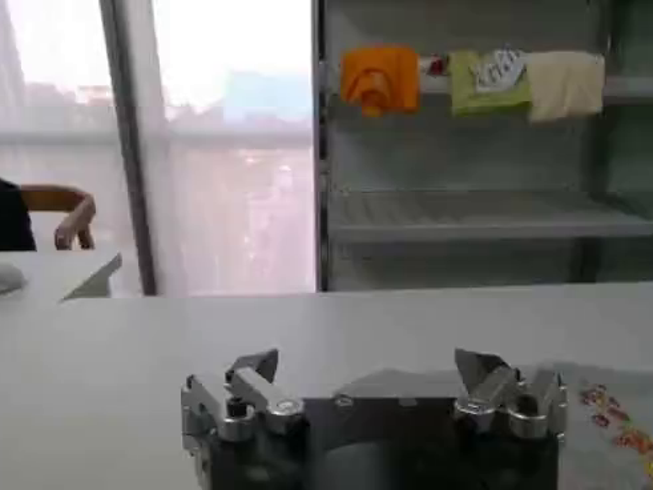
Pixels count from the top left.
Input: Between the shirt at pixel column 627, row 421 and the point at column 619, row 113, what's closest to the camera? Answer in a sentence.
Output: For the shirt at pixel column 627, row 421 versus the point at column 619, row 113, closer to the camera is the shirt at pixel column 627, row 421.
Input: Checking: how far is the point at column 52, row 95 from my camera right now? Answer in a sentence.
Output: The camera is separated from the point at column 52, row 95 by 164.5 centimetres.
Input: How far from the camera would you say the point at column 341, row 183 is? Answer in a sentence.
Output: The point at column 341, row 183 appears at a camera distance of 147.9 centimetres.
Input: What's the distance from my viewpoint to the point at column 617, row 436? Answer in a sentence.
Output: The z-distance from the camera to the point at column 617, row 436 is 31.1 centimetres.
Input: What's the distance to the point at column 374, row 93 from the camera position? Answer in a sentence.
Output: From where the picture was taken, the point at column 374, row 93 is about 102.4 centimetres away.
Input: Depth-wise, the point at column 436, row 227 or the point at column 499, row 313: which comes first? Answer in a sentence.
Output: Between the point at column 436, row 227 and the point at column 499, row 313, the one more in the foreground is the point at column 499, row 313.
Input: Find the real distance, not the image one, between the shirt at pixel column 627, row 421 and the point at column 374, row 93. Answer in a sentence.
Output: As the crow flies, the shirt at pixel column 627, row 421 to the point at column 374, row 93 is 86.1 centimetres.
